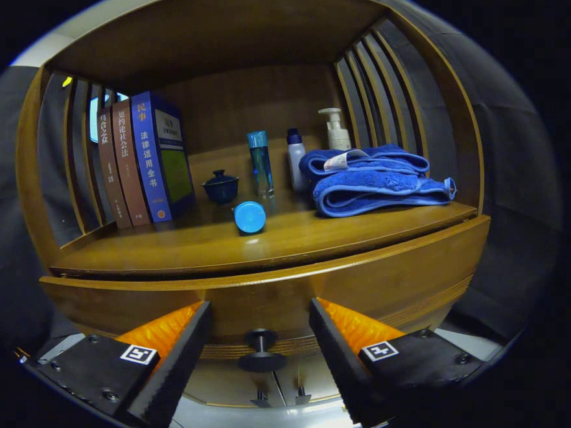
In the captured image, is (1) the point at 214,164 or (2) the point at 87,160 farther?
(1) the point at 214,164

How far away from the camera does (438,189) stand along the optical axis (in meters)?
0.199

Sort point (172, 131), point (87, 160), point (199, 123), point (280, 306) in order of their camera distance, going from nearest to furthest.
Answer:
1. point (280, 306)
2. point (87, 160)
3. point (172, 131)
4. point (199, 123)

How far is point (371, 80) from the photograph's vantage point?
292mm

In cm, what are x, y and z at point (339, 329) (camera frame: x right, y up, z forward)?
(3.0, -6.9, 9.3)

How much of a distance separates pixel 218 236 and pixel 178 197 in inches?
8.43

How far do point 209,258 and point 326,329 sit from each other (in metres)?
0.107

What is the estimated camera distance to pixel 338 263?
0.432 ft

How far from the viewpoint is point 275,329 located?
13.2 cm

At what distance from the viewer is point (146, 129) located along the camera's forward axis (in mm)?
268

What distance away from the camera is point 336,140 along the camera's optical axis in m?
0.385

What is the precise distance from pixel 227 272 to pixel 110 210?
1.062 ft

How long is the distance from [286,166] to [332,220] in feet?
0.989

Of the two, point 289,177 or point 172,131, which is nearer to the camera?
point 172,131

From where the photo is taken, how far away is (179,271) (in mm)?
140

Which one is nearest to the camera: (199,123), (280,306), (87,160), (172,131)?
(280,306)

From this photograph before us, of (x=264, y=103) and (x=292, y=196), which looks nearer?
(x=292, y=196)

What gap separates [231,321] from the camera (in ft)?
0.411

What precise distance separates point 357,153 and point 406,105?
0.558ft

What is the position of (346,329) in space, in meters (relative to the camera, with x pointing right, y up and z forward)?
(0.035, -0.070, 0.095)

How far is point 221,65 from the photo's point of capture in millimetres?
355

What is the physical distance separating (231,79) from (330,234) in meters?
0.481

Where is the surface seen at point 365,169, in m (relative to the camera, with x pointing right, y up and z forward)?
(0.090, 0.056, 0.218)
